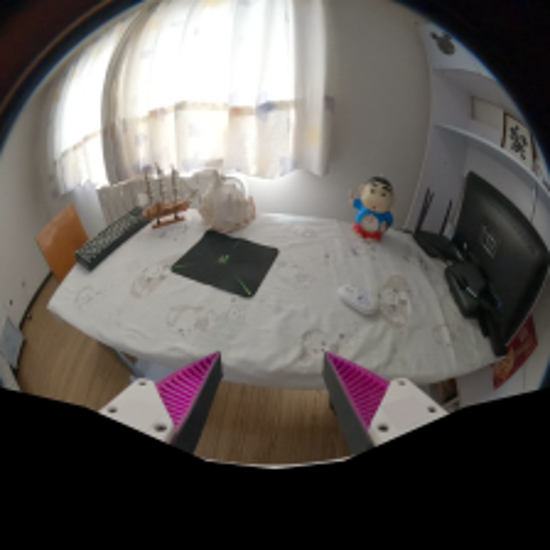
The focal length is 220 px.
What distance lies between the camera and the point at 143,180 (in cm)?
86.7

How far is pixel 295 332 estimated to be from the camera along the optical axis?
0.427m

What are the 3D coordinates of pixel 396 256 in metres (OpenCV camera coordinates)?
(0.410, -0.059, 0.645)

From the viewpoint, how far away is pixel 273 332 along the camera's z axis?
423mm

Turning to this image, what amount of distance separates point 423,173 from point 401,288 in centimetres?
64.9

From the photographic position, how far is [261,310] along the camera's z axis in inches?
18.22

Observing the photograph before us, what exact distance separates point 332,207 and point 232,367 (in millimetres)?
889

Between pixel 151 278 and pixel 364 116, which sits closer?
pixel 151 278

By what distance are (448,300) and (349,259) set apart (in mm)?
358

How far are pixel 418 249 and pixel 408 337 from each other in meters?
0.445

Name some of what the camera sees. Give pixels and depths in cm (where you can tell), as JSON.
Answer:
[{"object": "keyboard", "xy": [111, 236], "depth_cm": 57.9}, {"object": "wide table", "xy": [295, 332], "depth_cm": 42.7}, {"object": "black mat", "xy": [227, 261], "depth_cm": 57.3}, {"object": "dark monitor", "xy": [509, 254]}, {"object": "blue-and-white figurine", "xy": [374, 212], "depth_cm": 63.3}, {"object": "mouse", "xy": [357, 298], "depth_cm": 47.5}]

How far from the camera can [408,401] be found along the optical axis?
0.241 ft

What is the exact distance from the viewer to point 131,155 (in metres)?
0.764

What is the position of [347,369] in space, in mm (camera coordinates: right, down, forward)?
(46, 60, 121)

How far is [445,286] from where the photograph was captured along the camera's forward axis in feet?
1.796

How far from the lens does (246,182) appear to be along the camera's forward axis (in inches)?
38.95

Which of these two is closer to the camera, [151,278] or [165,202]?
[151,278]

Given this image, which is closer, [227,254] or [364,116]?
[227,254]
